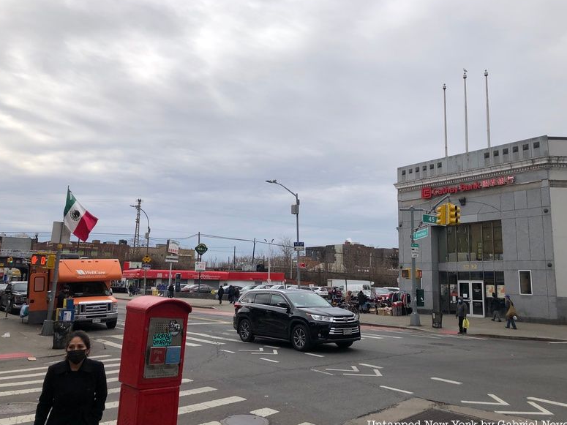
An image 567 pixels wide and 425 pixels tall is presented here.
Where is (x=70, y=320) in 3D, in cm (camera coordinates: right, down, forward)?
(-681, 344, 1533)

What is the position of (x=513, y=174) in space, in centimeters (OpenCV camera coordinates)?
(1321, -218, 2756)

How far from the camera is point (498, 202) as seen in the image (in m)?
28.4

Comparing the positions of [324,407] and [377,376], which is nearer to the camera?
[324,407]

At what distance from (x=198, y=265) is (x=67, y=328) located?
45607 mm

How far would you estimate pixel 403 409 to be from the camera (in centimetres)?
761

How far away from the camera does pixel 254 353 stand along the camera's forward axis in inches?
529

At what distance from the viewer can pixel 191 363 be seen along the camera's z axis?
1172 centimetres

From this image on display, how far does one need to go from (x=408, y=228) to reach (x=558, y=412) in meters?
26.8

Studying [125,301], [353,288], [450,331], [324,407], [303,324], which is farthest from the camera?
[353,288]

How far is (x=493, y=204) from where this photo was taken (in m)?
28.7

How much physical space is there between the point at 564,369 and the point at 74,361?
11940 mm

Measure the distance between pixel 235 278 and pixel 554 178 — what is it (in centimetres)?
5558

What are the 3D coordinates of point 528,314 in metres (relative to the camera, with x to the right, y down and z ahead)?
(13.31, 5.52, 26.14)

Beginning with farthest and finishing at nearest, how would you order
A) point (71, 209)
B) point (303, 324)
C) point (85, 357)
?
point (71, 209)
point (303, 324)
point (85, 357)

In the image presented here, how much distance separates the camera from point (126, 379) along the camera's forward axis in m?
4.83

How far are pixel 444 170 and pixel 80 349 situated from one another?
30.3 m

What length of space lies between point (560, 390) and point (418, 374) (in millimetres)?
2705

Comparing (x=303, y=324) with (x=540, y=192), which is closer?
(x=303, y=324)

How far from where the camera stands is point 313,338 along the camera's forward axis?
44.5 ft

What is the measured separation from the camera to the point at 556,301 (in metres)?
25.0

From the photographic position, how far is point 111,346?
14.9m

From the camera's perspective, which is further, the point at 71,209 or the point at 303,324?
the point at 71,209
